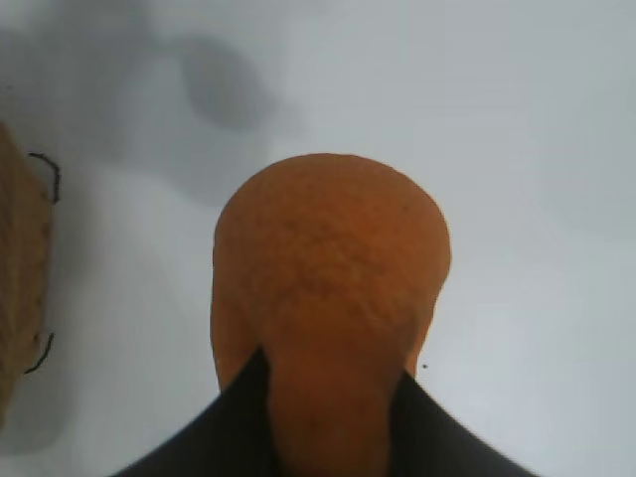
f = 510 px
Distance from camera to the surface at (535, 98): does it exceed 0.2 m?
yes

Please report the distance between the lens and the surface at (305, 102). I need it in meters.
0.337

Tell me the distance between the camera and the surface at (435, 88). I need it in meters.
0.333

Let me know the depth of the surface at (423, 55). I need it in meters.
0.334

How far away does the surface at (190, 293) sit from the point where this was shot? I need it in meters.
0.336

Estimate how far from the lens the surface at (303, 141) is. I need it in meters.
0.336

Depth reading at the surface at (56, 391)? I need it in meters.
0.338

